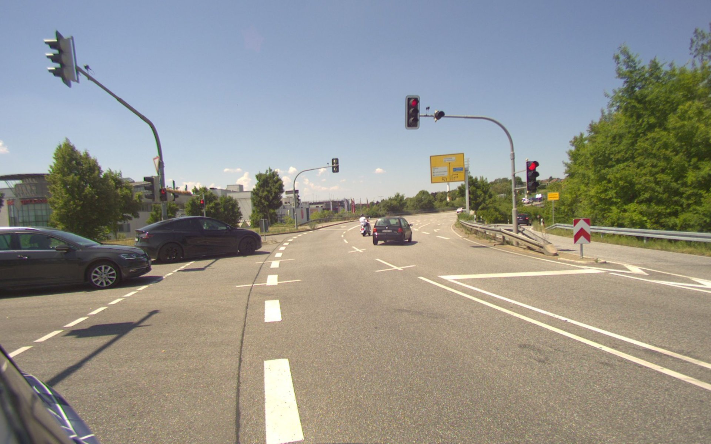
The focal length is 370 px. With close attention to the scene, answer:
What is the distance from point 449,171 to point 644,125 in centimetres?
2640

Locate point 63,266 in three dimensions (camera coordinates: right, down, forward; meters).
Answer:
(-6.30, 0.97, 8.12)

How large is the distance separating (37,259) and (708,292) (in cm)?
1366

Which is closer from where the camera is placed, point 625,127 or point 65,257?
point 65,257

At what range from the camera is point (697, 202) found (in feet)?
52.9

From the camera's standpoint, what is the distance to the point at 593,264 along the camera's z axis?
10898 mm

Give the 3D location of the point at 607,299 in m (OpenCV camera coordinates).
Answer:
(4.56, 1.35, 6.54)

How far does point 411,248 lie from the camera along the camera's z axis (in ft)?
61.4

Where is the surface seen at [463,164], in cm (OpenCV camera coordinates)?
(1434, -685, 4664)

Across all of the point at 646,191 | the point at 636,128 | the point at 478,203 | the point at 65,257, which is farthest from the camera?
the point at 478,203

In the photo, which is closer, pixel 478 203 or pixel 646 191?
pixel 646 191

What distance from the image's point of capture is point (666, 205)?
17.9m

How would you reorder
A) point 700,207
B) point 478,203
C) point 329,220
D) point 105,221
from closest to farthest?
point 700,207 < point 105,221 < point 478,203 < point 329,220

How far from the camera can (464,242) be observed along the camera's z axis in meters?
22.7

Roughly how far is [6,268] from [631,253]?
1981cm

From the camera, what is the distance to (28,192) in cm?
7975

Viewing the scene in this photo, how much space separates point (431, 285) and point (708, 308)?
14.8 ft

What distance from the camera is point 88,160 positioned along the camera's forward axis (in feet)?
103

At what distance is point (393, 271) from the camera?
34.1ft

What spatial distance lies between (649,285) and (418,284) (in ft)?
15.8

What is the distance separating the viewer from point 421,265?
460 inches

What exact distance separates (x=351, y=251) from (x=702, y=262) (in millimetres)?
12651

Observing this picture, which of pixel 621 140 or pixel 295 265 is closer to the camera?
pixel 295 265
